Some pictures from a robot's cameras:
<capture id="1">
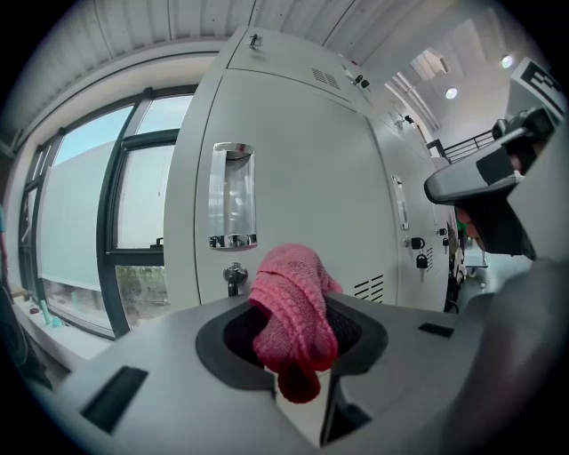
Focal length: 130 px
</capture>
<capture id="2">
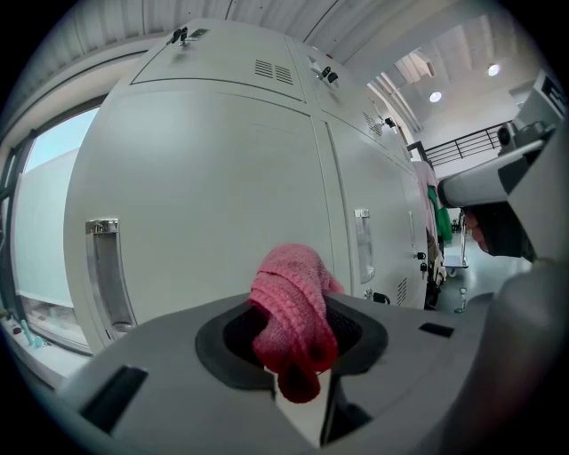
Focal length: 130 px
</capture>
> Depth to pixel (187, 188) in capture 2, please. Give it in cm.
9.4cm.
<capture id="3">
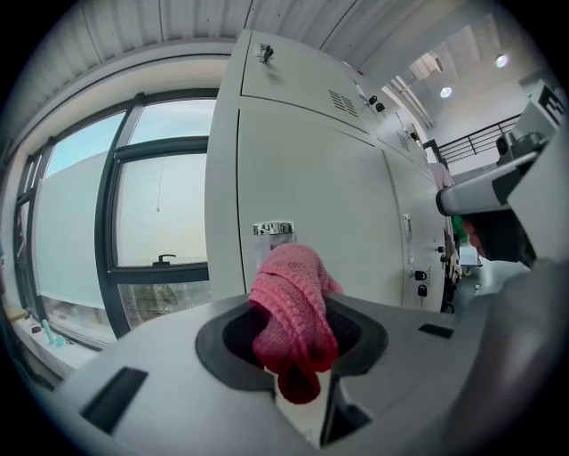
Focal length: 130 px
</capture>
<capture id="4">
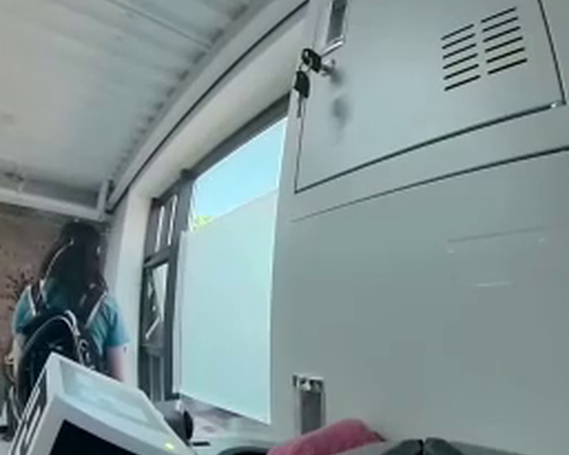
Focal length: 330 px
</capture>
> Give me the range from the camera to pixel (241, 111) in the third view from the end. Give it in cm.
12.0cm.
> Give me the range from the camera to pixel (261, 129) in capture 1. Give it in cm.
13.8cm.
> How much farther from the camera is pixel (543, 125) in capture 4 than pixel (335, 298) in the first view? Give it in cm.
7.7cm.
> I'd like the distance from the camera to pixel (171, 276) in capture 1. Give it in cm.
9.2cm.
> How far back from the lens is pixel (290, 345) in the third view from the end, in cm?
6.4cm.
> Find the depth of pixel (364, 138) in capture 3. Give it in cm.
21.7cm.
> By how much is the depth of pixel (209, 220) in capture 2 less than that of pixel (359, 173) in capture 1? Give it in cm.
8.3cm.
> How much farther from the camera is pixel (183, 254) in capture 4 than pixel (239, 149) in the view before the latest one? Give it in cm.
277.7cm.
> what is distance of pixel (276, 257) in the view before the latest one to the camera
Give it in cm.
9.6cm.
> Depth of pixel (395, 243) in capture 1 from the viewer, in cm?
19.8cm.
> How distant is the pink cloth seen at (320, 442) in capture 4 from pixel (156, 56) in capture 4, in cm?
249.5cm.
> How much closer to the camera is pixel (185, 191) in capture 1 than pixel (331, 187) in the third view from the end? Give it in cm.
5.9cm.
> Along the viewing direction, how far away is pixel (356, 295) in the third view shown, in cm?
16.3cm.
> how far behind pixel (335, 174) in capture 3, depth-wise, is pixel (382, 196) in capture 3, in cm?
3.9cm.
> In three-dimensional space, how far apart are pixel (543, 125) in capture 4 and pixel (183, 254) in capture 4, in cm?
292.7cm.
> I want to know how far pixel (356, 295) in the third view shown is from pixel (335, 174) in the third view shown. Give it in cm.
17.0cm.
